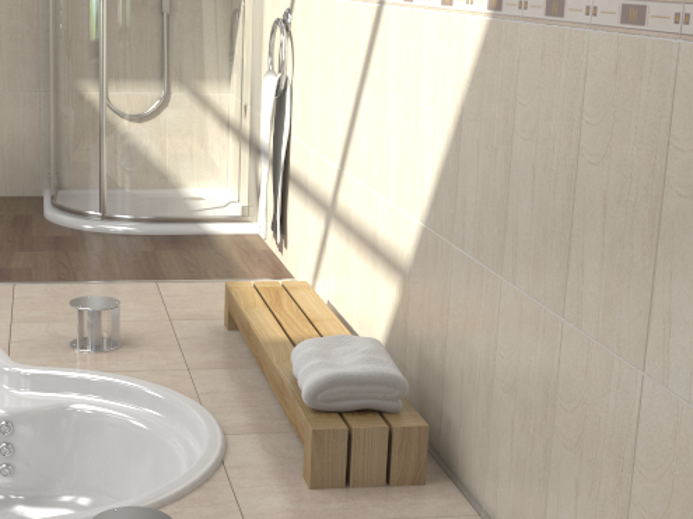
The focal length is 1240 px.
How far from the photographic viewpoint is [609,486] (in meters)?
2.07

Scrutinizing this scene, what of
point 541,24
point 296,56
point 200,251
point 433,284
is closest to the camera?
point 541,24

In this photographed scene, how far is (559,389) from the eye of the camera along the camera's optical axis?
89.1 inches

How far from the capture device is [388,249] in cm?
332

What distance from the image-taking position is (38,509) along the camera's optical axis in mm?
3296

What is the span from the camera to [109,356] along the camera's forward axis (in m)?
3.52

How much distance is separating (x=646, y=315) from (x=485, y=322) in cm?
70

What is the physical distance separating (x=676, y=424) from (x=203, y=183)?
11.6 ft

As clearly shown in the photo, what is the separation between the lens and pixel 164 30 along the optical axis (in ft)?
16.4

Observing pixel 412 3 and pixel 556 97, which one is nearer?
pixel 556 97

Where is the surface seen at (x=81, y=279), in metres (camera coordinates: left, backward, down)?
(0.94, -4.37, 0.07)

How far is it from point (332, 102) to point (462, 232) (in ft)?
4.22

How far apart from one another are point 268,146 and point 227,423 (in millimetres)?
1721

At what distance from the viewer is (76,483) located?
10.8ft

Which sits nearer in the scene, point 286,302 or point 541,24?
point 541,24

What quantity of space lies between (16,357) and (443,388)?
4.23 ft

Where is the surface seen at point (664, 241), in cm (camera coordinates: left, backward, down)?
(-47, -189, -3)

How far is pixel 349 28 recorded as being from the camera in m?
3.71

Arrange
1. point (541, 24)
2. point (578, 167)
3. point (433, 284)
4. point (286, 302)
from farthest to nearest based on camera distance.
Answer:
point (286, 302) → point (433, 284) → point (541, 24) → point (578, 167)

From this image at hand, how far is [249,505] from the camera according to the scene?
8.49ft

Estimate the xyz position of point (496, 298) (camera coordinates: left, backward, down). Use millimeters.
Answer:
(-300, -2559, 80)

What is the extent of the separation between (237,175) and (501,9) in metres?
2.80

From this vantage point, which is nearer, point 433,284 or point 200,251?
point 433,284
